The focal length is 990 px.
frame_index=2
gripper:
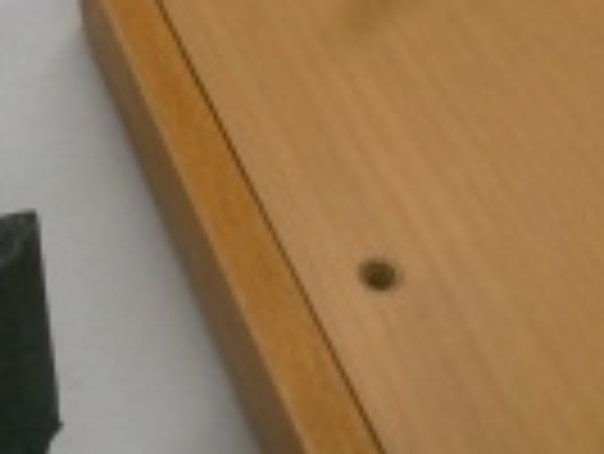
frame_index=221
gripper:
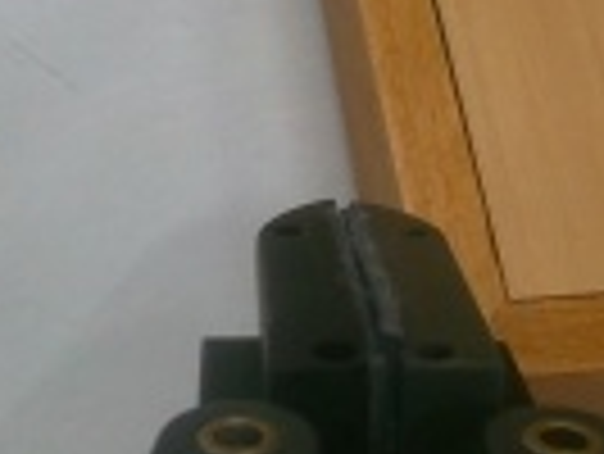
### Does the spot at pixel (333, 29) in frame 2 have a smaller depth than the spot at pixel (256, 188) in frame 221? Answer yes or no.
No

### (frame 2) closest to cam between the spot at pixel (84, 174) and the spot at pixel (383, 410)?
spot at pixel (383, 410)

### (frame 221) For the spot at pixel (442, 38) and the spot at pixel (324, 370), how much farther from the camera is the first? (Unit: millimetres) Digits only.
40

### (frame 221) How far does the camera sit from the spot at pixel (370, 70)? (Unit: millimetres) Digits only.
115

